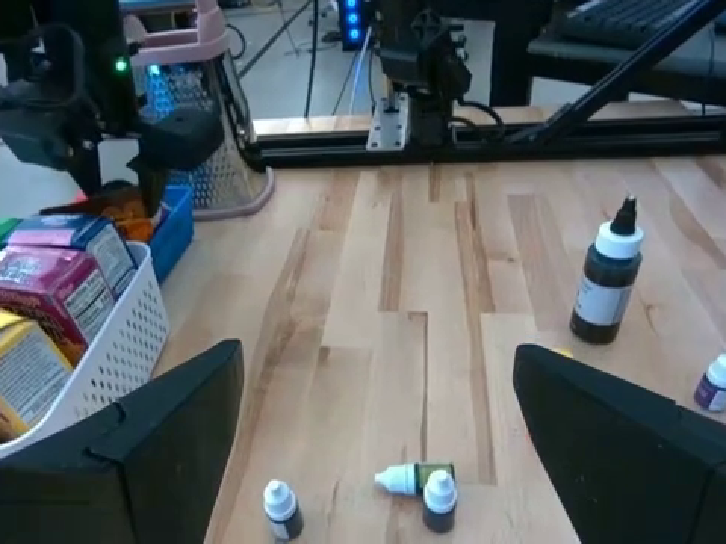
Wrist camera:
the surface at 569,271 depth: 46.1 cm.
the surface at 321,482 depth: 31.3 cm.
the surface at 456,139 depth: 65.2 cm.
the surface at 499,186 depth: 58.8 cm.
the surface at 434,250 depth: 50.1 cm.
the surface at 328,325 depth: 42.6 cm.
